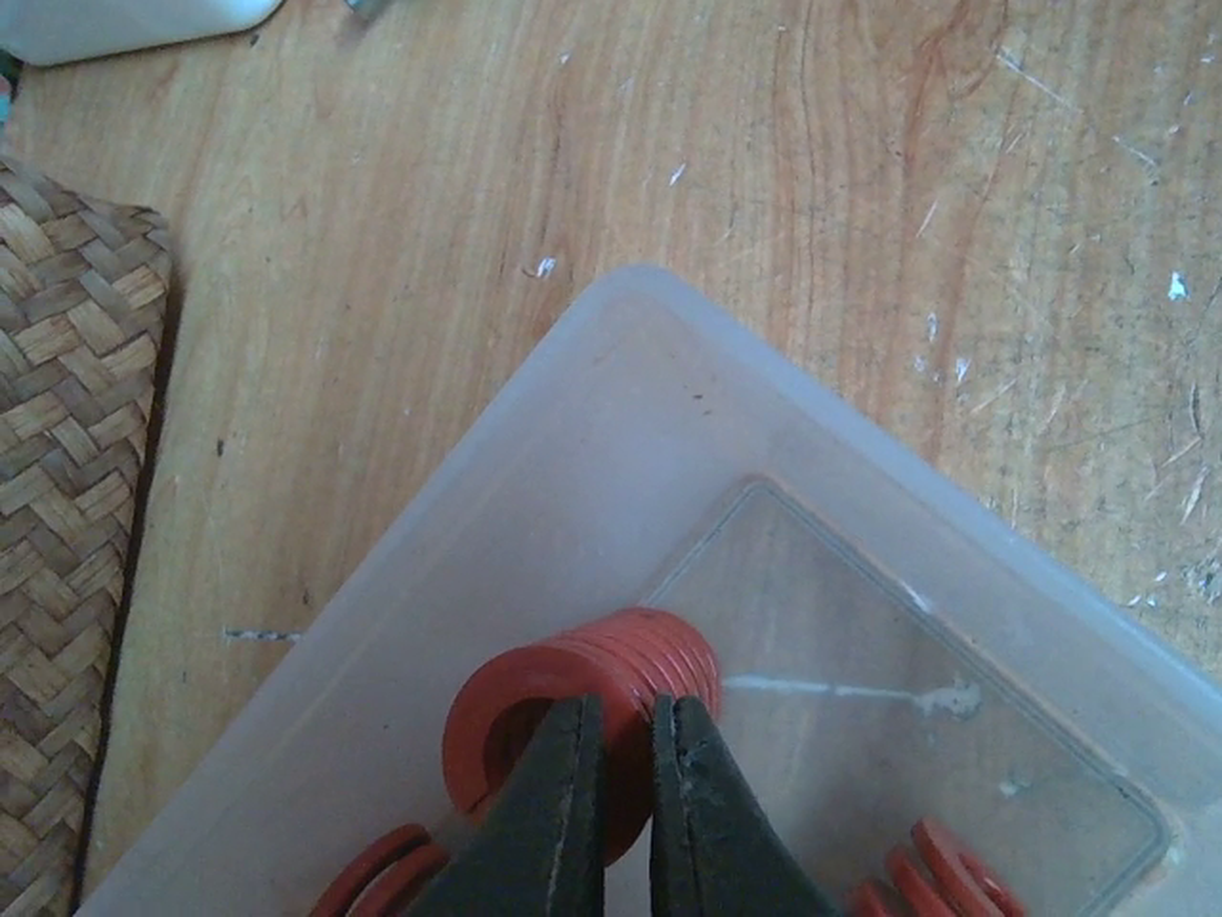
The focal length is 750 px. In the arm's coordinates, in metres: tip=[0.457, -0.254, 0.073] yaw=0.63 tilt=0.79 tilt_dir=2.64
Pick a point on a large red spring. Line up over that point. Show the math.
Large red spring: at (594, 663)
Spot straight below the gripper: (629, 729)
Gap right in the image ≈ -0.001 m
Gap up in the image ≈ 0.008 m
Image right, in the arm's axes = (cos(yaw), sin(yaw)) = (cos(0.63), sin(0.63)) = (0.808, 0.589)
Image up, in the arm's axes = (-sin(yaw), cos(yaw)) = (-0.589, 0.808)
Move = gap right × image right + gap up × image up = -0.001 × (0.808, 0.589) + 0.008 × (-0.589, 0.808) = (-0.006, 0.006) m
New position = tip + move = (0.457, -0.254) + (-0.006, 0.006) = (0.451, -0.248) m
Distance to move = √((-0.006)² + 0.006²) = 0.008 m
Lined up before the move (within 0.02 m)? 0.008 < 0.02, so yes
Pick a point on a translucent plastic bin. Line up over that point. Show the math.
Translucent plastic bin: at (573, 421)
Spot straight below the gripper: (629, 729)
Gap right in the image ≈ -0.002 m
Gap up in the image ≈ 0.038 m
Image right, in the arm's axes = (cos(yaw), sin(yaw)) = (cos(0.63), sin(0.63)) = (0.808, 0.589)
Image up, in the arm's axes = (-sin(yaw), cos(yaw)) = (-0.589, 0.808)
Move = gap right × image right + gap up × image up = -0.002 × (0.808, 0.589) + 0.038 × (-0.589, 0.808) = (-0.024, 0.030) m
New position = tip + move = (0.457, -0.254) + (-0.024, 0.030) = (0.433, -0.224) m
Distance to move = √((-0.024)² + 0.030²) = 0.038 m
Lined up before the move (within 0.02 m)? 0.038 ≥ 0.02, so no
